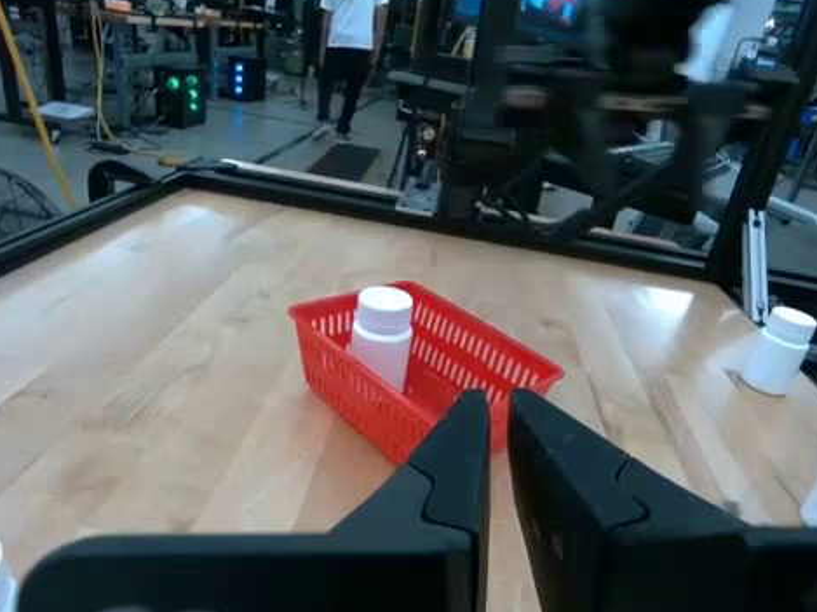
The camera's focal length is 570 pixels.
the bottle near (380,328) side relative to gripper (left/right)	Left
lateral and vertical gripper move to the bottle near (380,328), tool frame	Left 50 mm, then down 79 mm
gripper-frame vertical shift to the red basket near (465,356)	Down 118 mm
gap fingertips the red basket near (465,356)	303 mm
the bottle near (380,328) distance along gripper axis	235 mm
